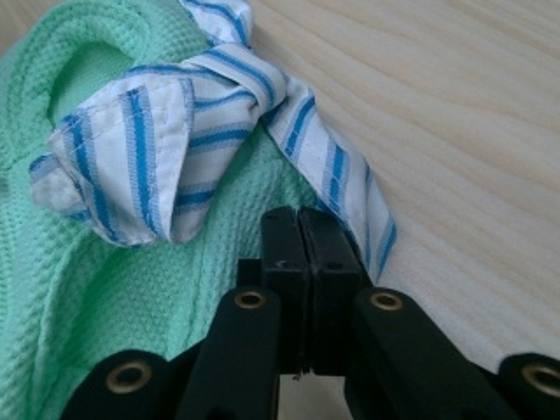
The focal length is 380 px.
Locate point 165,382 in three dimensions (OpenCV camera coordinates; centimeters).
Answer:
(-1.6, 2.5, 5.3)

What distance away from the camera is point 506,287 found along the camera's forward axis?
0.111 m

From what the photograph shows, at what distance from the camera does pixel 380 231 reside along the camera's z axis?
0.103 metres

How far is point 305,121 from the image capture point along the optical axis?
0.344ft

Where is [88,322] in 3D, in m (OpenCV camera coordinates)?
(-0.046, 0.027, 0.088)

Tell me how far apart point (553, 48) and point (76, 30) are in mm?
171

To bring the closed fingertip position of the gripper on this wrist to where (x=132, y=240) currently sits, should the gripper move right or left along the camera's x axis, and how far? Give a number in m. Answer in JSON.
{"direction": "left", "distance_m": 0.037}

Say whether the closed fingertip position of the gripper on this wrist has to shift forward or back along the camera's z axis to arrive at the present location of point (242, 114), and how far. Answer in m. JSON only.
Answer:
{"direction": "back", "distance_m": 0.020}

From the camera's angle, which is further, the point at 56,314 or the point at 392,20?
the point at 392,20

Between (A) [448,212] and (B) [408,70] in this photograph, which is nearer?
(A) [448,212]

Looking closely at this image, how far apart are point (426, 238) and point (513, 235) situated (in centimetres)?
2.5

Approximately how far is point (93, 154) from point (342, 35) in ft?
0.377

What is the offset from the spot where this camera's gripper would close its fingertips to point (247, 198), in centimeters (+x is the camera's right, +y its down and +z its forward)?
(-1.0, -0.9, -1.6)

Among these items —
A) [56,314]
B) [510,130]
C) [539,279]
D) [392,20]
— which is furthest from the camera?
[392,20]

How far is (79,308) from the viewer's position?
0.087m

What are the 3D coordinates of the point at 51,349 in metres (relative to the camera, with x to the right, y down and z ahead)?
(-0.051, 0.031, 0.082)

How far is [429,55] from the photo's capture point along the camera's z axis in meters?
0.149

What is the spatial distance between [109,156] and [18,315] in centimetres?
4.1

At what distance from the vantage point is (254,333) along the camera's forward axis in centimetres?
6.0

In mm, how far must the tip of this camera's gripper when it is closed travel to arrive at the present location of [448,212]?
51

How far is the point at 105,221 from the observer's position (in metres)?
0.086

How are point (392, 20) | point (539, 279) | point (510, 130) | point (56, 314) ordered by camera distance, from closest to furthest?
1. point (56, 314)
2. point (539, 279)
3. point (510, 130)
4. point (392, 20)

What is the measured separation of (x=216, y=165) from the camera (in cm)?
9.2

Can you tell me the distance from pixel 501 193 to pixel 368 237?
0.058 m

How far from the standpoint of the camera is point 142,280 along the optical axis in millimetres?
91

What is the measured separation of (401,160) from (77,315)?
10.6 centimetres

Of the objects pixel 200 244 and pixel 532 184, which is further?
pixel 532 184
